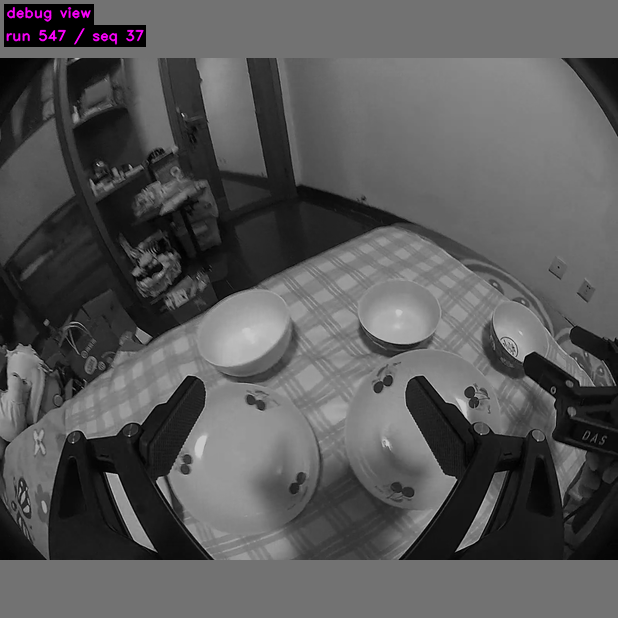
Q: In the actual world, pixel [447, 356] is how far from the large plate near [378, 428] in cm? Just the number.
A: 11.7
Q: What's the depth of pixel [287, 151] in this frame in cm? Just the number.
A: 170.2
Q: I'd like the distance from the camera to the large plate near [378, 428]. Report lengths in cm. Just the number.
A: 23.4
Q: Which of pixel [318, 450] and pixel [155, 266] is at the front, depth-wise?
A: pixel [318, 450]
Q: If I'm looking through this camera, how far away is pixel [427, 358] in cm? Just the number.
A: 25.0
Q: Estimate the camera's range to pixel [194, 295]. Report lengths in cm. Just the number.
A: 100.2
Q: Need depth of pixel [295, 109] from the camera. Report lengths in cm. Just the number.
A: 140.9
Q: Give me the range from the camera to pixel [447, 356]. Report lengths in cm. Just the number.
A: 24.2
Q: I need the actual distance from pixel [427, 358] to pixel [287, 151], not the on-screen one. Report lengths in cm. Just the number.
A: 204.5
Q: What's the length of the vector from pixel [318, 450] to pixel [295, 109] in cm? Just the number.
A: 212.9
